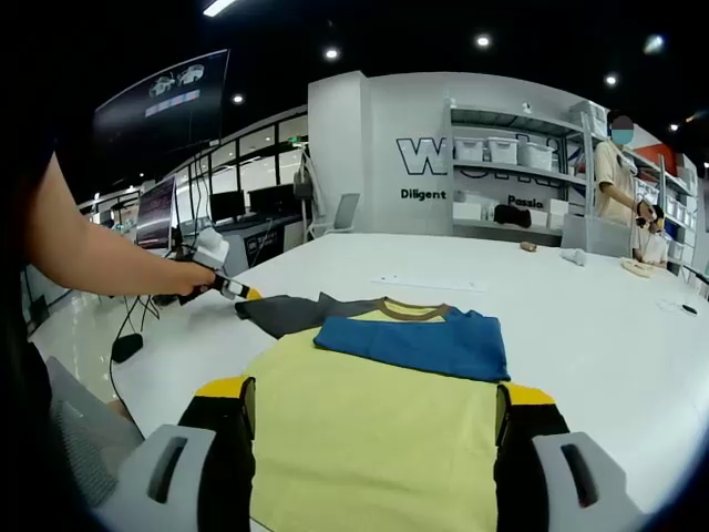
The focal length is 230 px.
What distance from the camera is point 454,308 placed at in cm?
42.8

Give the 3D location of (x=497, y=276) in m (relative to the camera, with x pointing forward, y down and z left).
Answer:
(0.584, -0.004, -0.363)

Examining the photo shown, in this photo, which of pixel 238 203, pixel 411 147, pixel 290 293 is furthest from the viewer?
pixel 238 203

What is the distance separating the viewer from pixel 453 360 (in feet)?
0.970

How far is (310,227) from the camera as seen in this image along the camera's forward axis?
103.07 inches

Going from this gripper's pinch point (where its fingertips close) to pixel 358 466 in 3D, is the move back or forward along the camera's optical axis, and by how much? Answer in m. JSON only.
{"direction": "forward", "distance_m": 0.039}

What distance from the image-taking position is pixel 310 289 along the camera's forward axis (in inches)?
22.10

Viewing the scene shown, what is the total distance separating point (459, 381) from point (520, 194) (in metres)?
2.740

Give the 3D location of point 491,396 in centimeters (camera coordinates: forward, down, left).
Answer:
(23.0, 14.4, -15.0)

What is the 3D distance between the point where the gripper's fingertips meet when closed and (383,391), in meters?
0.156

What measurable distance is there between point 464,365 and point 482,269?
432 mm

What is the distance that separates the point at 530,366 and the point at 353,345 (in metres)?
0.270

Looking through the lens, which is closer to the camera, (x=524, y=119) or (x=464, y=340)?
(x=464, y=340)

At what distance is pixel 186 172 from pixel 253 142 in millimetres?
2461

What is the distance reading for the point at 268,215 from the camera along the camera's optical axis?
8.149ft

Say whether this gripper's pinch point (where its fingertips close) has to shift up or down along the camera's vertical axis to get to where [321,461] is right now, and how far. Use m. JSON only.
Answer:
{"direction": "down", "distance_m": 0.121}

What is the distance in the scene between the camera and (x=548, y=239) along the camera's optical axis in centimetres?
202.4

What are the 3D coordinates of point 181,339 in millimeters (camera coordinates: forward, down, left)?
(351, 125, 378)

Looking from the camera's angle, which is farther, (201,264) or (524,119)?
(524,119)

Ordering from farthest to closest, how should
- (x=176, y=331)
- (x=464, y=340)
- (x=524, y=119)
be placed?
1. (x=524, y=119)
2. (x=176, y=331)
3. (x=464, y=340)

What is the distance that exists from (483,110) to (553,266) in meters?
1.778

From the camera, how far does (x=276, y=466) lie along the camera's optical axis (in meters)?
0.160

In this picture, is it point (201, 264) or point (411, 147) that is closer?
point (201, 264)

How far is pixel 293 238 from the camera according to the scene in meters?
2.611

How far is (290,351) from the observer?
0.337 metres

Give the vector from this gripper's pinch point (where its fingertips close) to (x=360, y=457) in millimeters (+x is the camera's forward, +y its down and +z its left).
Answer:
(49, 117, 18)

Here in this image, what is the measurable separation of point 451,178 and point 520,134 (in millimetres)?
1279
